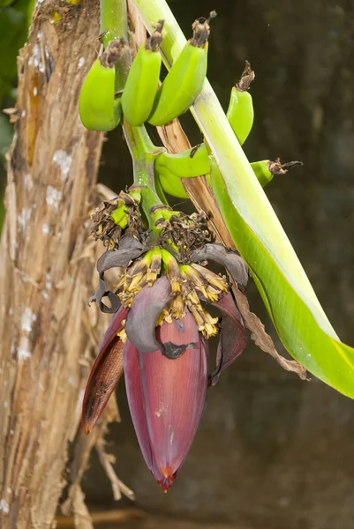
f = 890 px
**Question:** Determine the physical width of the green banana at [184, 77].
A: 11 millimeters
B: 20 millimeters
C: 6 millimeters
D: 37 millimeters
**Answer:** D

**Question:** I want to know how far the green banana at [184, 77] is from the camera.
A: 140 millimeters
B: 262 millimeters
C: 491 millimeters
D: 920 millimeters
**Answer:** D

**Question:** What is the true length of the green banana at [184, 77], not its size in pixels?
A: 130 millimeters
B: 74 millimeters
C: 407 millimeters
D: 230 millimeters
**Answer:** A

